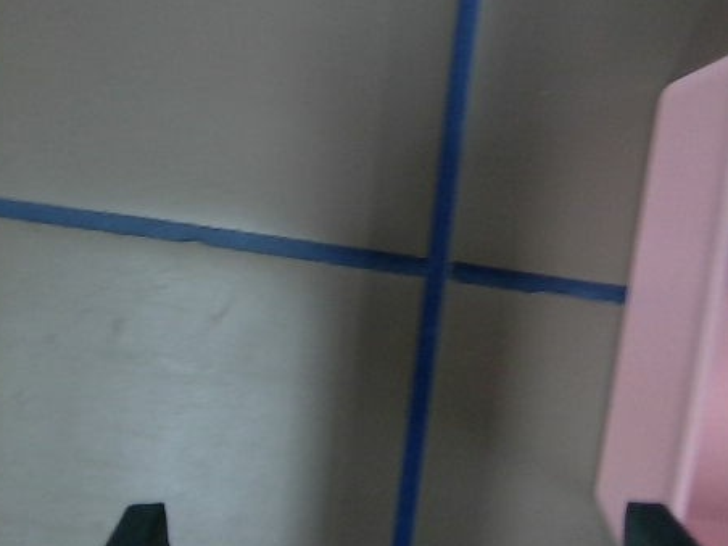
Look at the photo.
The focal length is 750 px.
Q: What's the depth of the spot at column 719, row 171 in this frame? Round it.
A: around 29 centimetres
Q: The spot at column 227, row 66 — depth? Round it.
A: around 36 centimetres
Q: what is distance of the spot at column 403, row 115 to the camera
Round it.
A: around 36 centimetres
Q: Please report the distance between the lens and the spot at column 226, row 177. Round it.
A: around 37 centimetres
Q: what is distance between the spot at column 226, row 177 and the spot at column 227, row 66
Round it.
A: around 5 centimetres
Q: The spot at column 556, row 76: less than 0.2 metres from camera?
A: no
